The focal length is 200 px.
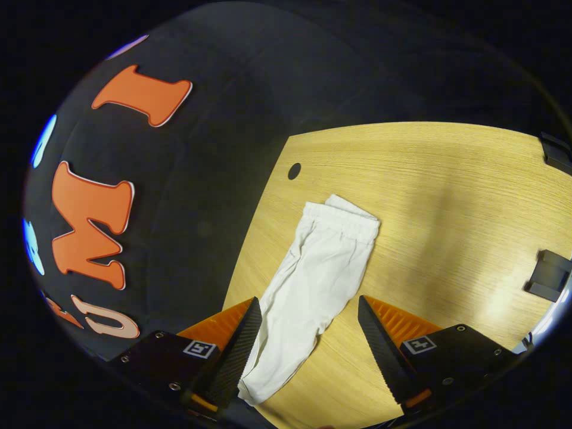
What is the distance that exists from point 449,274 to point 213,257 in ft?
2.081

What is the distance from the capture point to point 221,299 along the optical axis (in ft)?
2.176

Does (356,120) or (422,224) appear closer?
(422,224)

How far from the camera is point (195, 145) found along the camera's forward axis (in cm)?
44.6

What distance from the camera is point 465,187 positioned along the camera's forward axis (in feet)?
0.567

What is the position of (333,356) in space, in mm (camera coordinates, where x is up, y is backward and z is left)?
(-274, -231, -73)

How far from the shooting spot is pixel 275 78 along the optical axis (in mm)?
456

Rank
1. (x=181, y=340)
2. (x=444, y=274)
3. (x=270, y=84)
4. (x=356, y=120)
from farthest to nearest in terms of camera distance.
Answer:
(x=356, y=120) > (x=270, y=84) > (x=444, y=274) > (x=181, y=340)

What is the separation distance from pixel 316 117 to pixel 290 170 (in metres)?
0.266

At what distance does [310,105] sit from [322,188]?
390 millimetres

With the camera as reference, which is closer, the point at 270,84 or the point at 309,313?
the point at 309,313

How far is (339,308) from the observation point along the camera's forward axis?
262 mm

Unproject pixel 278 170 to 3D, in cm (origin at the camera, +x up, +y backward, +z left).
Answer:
(17.4, -64.4, 2.8)

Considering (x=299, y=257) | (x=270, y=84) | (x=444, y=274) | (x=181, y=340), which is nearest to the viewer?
(x=181, y=340)

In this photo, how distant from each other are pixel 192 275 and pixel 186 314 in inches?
8.06

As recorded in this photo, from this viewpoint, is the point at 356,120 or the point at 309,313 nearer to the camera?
the point at 309,313

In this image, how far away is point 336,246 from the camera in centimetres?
31.2

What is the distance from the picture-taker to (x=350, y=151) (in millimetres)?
392

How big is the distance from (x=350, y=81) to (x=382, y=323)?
715 mm

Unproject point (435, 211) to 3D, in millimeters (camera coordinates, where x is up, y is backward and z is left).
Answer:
(6, -207, -207)

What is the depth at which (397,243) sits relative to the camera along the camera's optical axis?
0.241 m

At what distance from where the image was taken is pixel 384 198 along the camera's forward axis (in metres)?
0.286

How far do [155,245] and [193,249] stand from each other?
0.420ft
